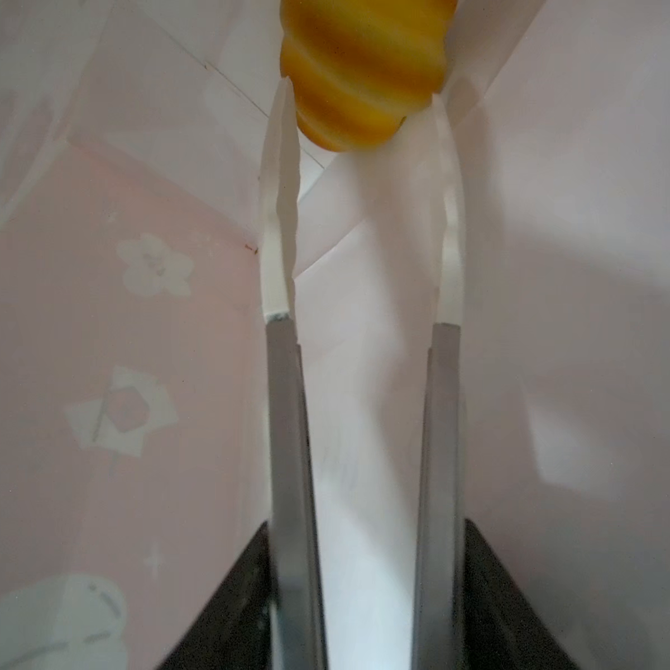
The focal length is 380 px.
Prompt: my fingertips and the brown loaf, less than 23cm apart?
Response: yes

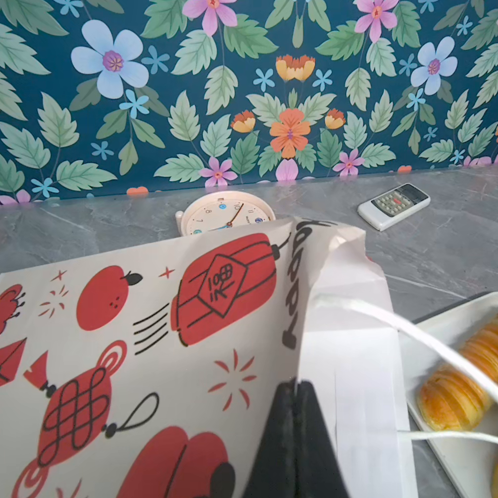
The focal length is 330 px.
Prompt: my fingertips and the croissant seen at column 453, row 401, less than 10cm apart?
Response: no

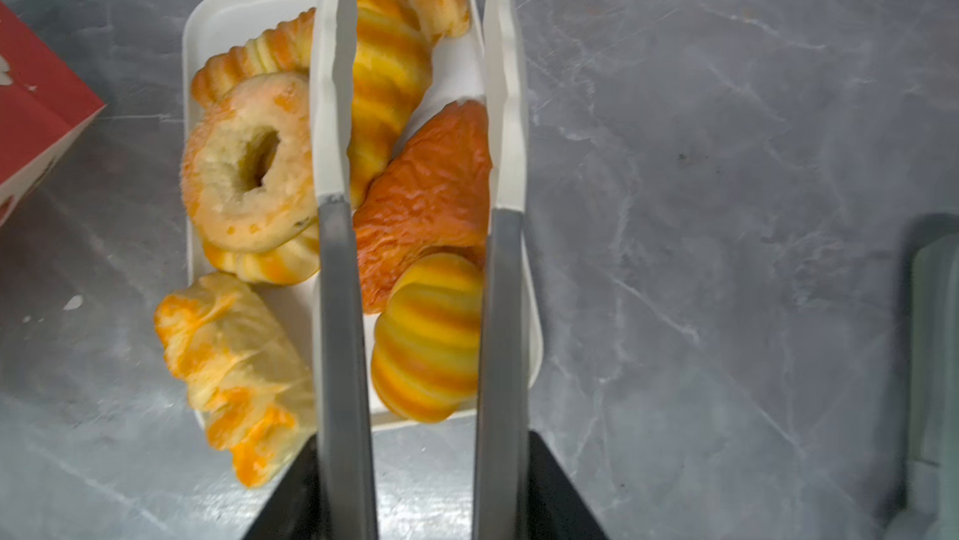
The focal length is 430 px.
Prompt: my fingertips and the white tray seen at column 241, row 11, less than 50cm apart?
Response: yes

